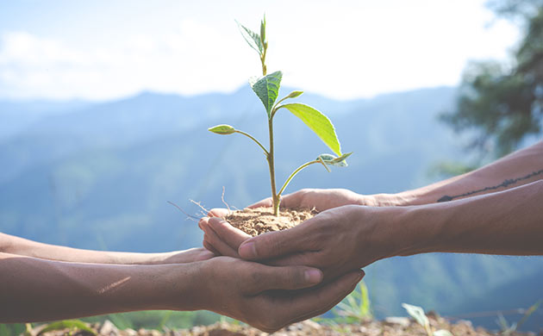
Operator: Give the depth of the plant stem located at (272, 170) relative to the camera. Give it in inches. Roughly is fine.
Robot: 18 inches
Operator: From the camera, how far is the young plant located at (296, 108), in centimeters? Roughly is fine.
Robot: 45 centimeters
